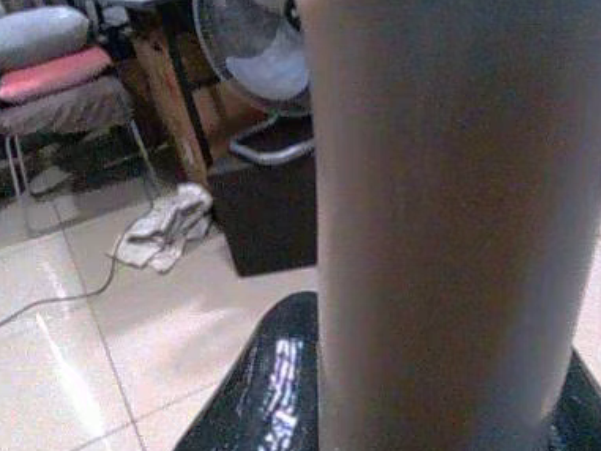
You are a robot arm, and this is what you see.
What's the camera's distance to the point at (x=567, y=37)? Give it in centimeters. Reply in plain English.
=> The z-distance from the camera to the point at (x=567, y=37) is 4.8 cm.
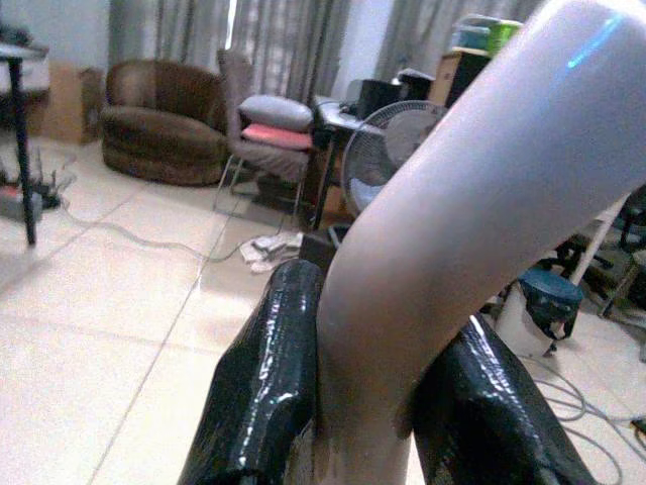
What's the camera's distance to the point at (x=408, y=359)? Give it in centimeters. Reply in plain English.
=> The z-distance from the camera to the point at (x=408, y=359) is 6.1 cm.
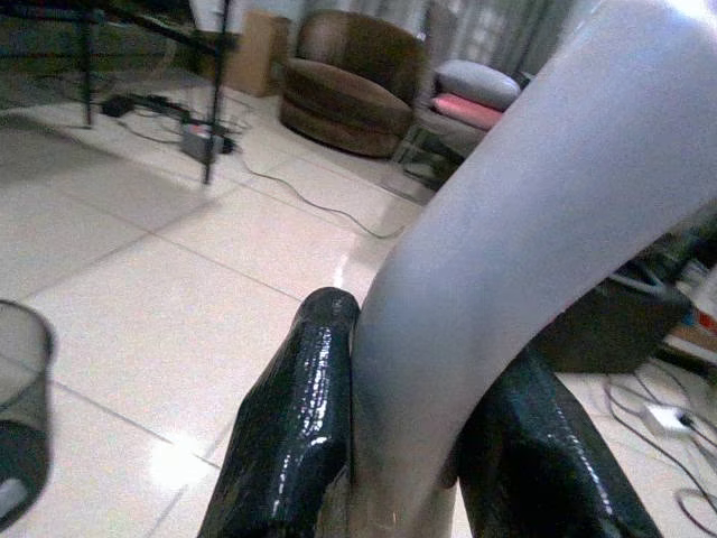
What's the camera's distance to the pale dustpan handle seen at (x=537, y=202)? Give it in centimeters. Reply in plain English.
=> The z-distance from the camera to the pale dustpan handle seen at (x=537, y=202) is 5.6 cm.
